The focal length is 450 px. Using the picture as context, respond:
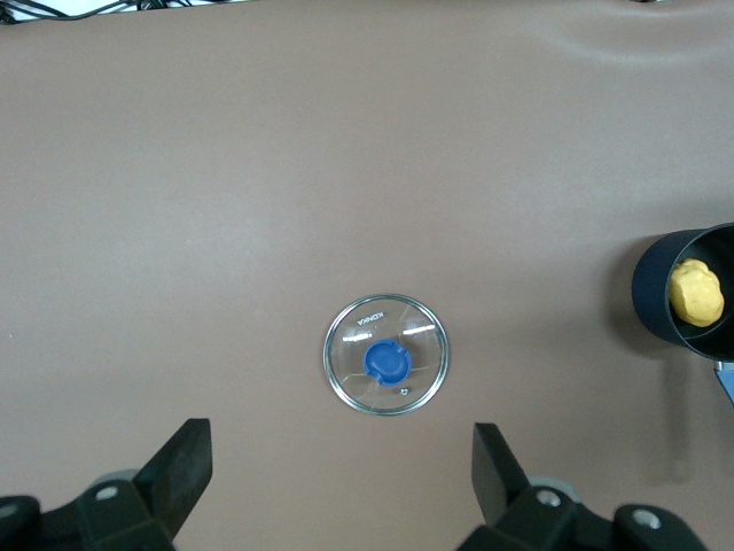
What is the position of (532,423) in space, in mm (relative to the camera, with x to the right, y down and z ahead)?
(231, 203, 631)

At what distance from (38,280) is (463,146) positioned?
625mm

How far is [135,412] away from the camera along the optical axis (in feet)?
2.067

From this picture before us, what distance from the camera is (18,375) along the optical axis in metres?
0.627

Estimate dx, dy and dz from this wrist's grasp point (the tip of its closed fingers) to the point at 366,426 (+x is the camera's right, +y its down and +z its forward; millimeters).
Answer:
(4, 145, 467)

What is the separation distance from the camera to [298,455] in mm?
633

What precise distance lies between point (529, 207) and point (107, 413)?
66.5 centimetres

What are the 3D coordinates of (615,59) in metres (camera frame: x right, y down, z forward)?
(0.337, -0.304, 0.606)

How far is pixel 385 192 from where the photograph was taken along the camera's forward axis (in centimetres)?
61.5

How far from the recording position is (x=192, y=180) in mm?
614

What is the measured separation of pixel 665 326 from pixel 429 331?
301 mm

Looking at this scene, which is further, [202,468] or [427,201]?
[427,201]

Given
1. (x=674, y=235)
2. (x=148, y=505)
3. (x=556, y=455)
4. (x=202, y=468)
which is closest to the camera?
(x=148, y=505)

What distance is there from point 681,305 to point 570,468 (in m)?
0.273

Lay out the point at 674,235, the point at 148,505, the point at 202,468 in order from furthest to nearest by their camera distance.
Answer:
the point at 674,235 > the point at 202,468 > the point at 148,505

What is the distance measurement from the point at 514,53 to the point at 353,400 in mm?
529

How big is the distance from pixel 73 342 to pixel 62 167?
246 millimetres

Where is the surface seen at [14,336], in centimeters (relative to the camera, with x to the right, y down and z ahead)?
(-50.5, 8.0, 62.4)

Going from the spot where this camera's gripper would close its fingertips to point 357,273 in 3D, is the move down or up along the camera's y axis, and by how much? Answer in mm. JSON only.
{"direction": "up", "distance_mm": 71}

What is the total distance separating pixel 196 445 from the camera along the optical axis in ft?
0.459

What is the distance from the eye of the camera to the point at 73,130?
610 mm

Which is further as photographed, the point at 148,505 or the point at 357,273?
the point at 357,273

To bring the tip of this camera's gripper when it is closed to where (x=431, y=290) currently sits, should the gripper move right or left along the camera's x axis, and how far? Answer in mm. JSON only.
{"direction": "right", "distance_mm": 96}

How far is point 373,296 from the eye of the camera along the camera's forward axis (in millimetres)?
621

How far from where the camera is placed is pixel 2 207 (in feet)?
2.019

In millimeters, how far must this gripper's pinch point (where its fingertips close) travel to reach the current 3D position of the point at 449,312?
475
